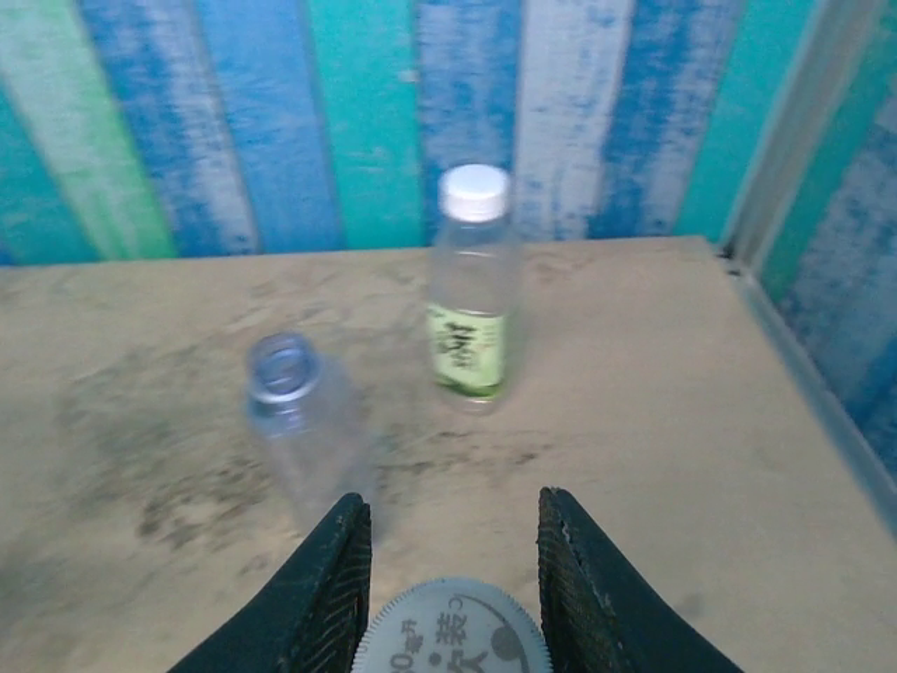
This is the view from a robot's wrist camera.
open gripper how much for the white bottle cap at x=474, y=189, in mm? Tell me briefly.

The real width of the white bottle cap at x=474, y=189 is roughly 40mm.

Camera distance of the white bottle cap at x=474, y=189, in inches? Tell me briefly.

The range from the camera to the white bottle cap at x=474, y=189 is 12.7in.

